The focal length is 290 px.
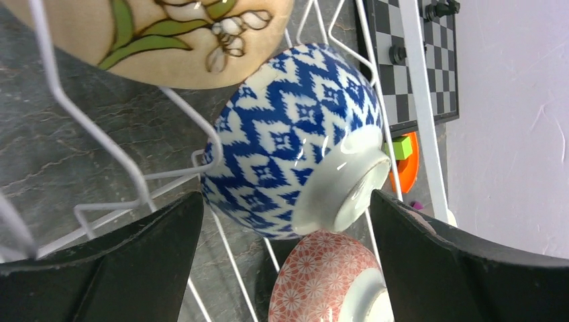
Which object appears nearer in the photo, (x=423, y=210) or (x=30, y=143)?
(x=30, y=143)

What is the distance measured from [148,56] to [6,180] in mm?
99

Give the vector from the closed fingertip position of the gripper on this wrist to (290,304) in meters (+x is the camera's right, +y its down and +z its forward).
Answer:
(0.003, 0.080, 0.051)

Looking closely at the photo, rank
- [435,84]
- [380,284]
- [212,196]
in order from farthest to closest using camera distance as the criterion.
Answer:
[435,84] > [380,284] > [212,196]

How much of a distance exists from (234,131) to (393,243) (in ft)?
0.259

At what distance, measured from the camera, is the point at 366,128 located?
133mm

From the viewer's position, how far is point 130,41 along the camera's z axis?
3.73 inches

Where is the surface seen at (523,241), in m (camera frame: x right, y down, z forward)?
(0.422, 0.144, 0.518)

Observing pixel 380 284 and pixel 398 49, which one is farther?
pixel 398 49

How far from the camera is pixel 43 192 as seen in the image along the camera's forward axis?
0.462ft

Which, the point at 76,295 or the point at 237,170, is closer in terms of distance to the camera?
the point at 76,295

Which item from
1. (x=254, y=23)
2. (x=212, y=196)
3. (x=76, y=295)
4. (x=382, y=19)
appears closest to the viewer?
(x=76, y=295)

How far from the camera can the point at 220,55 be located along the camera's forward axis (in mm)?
111

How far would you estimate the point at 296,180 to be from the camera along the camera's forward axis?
0.404 ft

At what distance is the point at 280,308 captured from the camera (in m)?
0.203

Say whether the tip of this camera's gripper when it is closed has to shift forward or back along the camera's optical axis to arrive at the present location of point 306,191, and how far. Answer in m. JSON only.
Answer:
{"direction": "back", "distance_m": 0.023}

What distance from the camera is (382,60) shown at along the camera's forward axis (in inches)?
13.12

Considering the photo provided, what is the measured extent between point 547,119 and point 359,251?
471 millimetres

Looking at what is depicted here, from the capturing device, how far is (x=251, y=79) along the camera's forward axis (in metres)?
0.122

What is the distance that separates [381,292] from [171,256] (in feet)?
0.520

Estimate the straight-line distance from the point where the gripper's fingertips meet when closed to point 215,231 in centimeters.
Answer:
8.3

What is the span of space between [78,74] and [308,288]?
188mm

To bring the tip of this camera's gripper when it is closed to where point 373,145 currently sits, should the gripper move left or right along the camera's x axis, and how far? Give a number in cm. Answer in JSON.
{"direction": "right", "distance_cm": 4.2}

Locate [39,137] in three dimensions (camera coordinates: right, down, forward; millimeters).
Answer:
(-121, -12, 140)

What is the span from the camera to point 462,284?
7.0 cm

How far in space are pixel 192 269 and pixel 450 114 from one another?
1.634ft

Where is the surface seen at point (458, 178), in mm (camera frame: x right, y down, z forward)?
(338, 33, 575)
